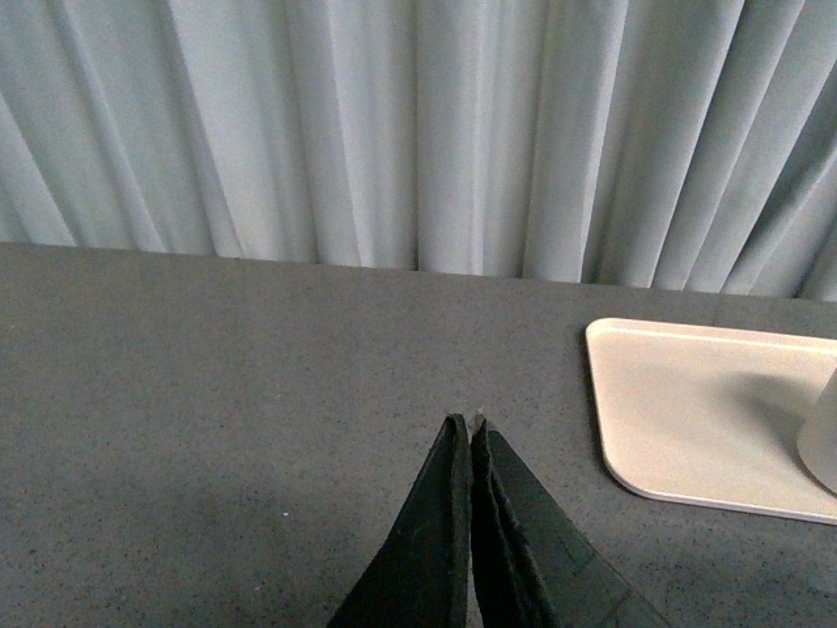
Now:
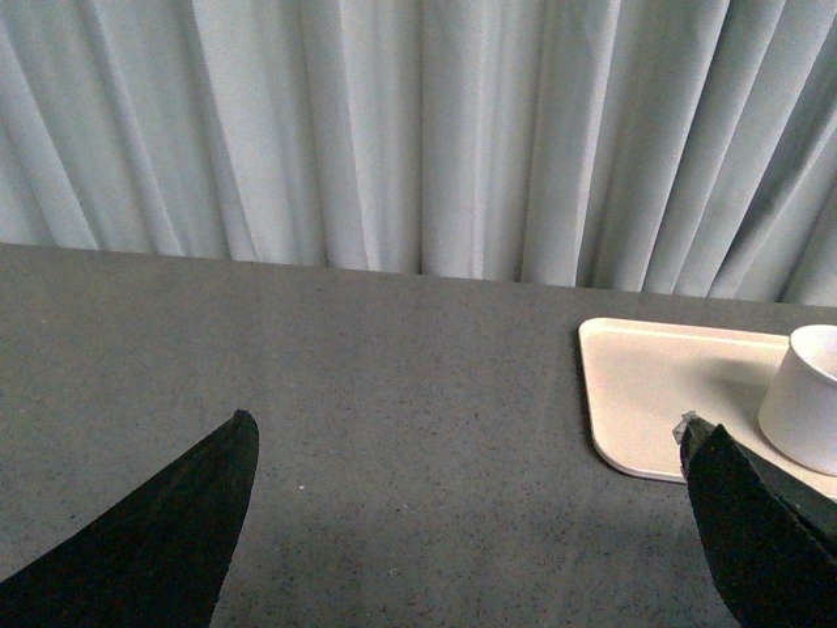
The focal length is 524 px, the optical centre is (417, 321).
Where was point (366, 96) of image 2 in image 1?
[356, 80]
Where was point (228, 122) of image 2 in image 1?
[207, 110]
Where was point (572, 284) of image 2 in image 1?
[577, 280]
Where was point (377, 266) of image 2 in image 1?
[370, 261]
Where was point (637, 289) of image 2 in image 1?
[647, 285]
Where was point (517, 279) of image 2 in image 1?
[518, 274]
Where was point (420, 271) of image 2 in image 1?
[416, 266]
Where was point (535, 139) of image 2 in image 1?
[538, 126]
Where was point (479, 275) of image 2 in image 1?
[478, 270]
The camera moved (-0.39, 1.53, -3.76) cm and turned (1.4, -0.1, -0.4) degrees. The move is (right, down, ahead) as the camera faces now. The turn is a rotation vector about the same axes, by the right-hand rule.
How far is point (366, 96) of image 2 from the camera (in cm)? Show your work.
Match in image 1: (356, 80)
Lens distortion: small
Without the rotation = (356, 80) rotated by (-1.4, 0.1, 0.4) degrees = (359, 95)
Shift in x = 359 − 366 = -7 px, too small to triangulate
Depth by eye ≈ 58.8 cm
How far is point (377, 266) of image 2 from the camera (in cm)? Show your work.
Match in image 1: (370, 261)
Lens distortion: small
Without the rotation = (370, 261) rotated by (-1.4, 0.1, 0.4) degrees = (371, 274)
Shift in y = 274 − 266 = 8 px, too small to triangulate
Depth by eye ≈ 71.4 cm
